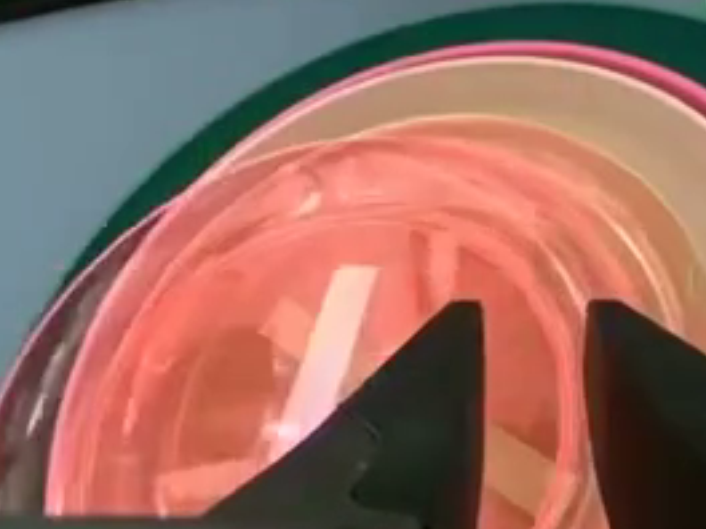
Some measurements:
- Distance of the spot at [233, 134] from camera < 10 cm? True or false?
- False.
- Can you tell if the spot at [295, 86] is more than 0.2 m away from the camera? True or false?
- True.
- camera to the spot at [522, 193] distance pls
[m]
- 0.21 m.
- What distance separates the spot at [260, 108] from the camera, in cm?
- 28 cm.
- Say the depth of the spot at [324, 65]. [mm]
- 284 mm.
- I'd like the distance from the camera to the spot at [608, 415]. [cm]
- 9 cm.
